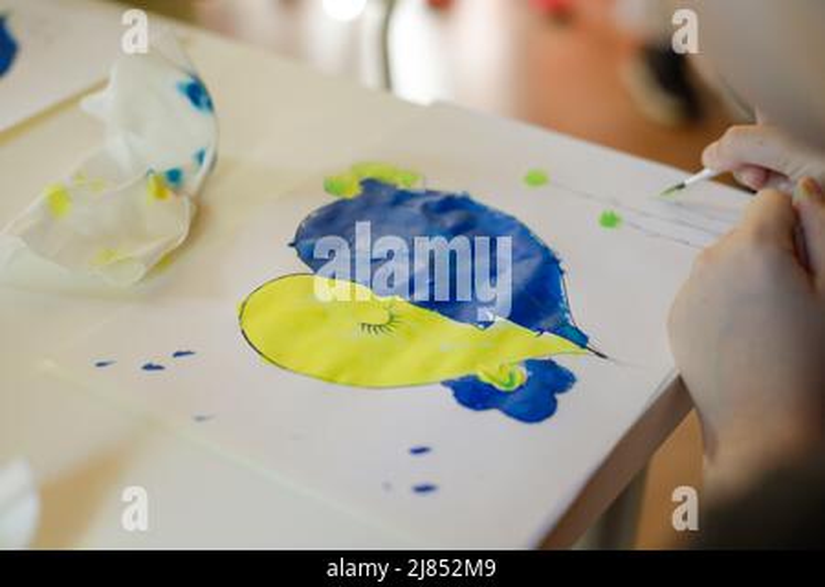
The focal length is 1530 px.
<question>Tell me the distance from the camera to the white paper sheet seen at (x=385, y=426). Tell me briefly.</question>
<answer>59.5 cm.</answer>
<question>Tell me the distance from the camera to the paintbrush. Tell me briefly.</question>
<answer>73.5 cm.</answer>
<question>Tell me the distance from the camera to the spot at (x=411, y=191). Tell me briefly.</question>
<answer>73.1 cm.</answer>
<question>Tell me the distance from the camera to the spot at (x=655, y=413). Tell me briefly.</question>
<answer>61.0 cm.</answer>
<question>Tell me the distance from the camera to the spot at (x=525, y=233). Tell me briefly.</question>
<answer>69.8 cm.</answer>
